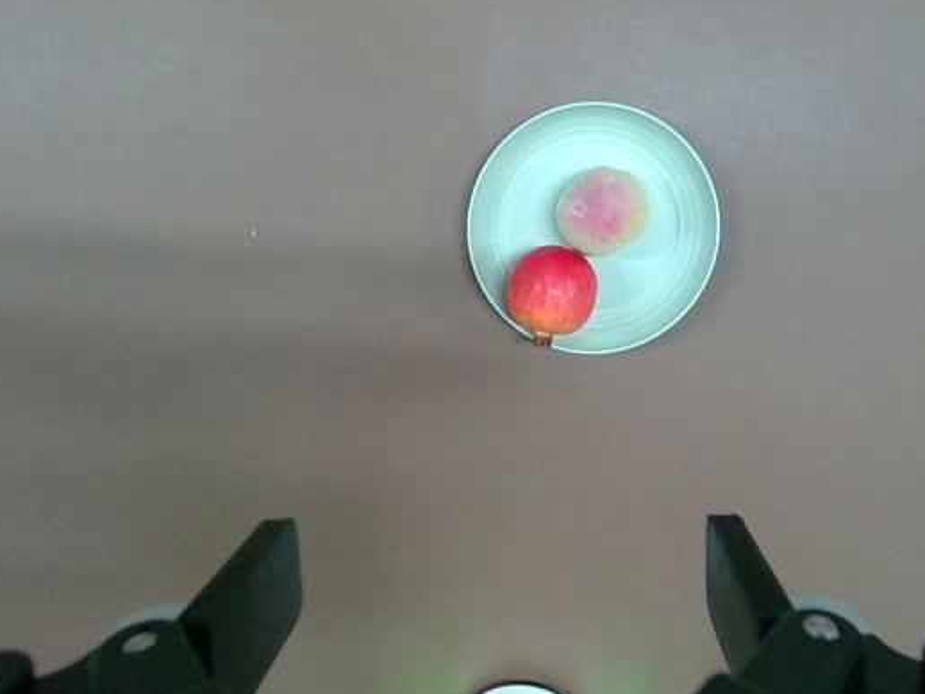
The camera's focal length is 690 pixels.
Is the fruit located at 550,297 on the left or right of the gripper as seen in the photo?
Right.
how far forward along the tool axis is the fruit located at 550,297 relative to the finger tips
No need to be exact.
0.41m.
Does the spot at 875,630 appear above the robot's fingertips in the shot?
No.
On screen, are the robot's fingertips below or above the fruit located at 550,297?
Below.
